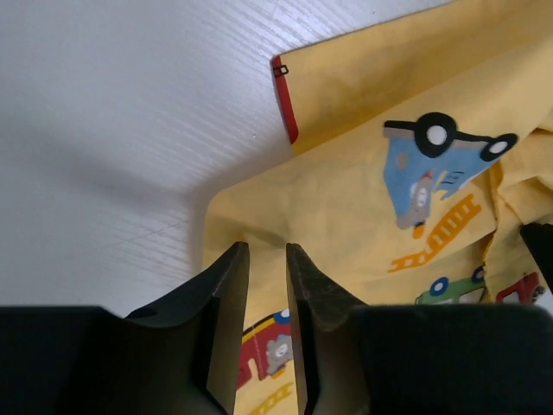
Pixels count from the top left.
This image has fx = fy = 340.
1. what depth is the surface at x=107, y=134 at
1: 27.2 centimeters 2: 55.2 centimeters 3: 6.6 centimeters 4: 13.4 centimeters
4
2. Where along the depth axis is the surface at x=222, y=358, counting from the camera?
1: 30.6 centimeters 2: 16.8 centimeters 3: 5.1 centimeters 4: 9.2 centimeters
4
3. Compute the norm of the vector from the surface at x=107, y=134 to the surface at x=441, y=70.
1: 8.6 centimeters 2: 15.7 centimeters
2
4. Could you tell me how far apart the surface at x=222, y=358 and the surface at x=28, y=303 really are?
1: 5.9 centimeters 2: 3.0 centimeters 3: 1.6 centimeters 4: 11.3 centimeters
4
5. Can you tell me whether the surface at x=340, y=175 or the surface at x=455, y=36 is closer to the camera?
1: the surface at x=340, y=175 2: the surface at x=455, y=36
1
6. Is the surface at x=28, y=303 nearer than 20 centimeters to the camera or not?
1: Yes 2: No
1
7. Which lies at a shorter distance from the camera: the surface at x=172, y=129 or the surface at x=441, y=70?
1: the surface at x=172, y=129 2: the surface at x=441, y=70
1
